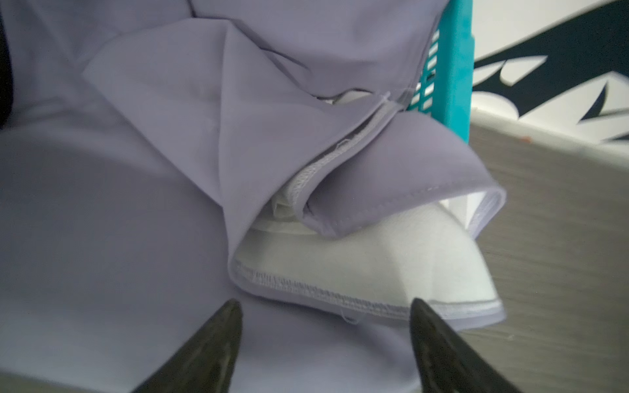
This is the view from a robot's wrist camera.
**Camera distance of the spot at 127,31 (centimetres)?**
Along the camera's viewing axis, the spot at 127,31 is 16.7 cm out.

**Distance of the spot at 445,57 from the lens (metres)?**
The spot at 445,57 sits 0.157 m from the camera.

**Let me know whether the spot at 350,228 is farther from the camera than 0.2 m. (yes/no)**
No

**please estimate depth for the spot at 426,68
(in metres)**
The z-distance from the camera to the spot at 426,68 is 0.174 m.

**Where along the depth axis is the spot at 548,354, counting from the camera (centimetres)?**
The spot at 548,354 is at a depth of 23.2 cm.

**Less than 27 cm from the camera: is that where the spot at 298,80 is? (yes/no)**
Yes

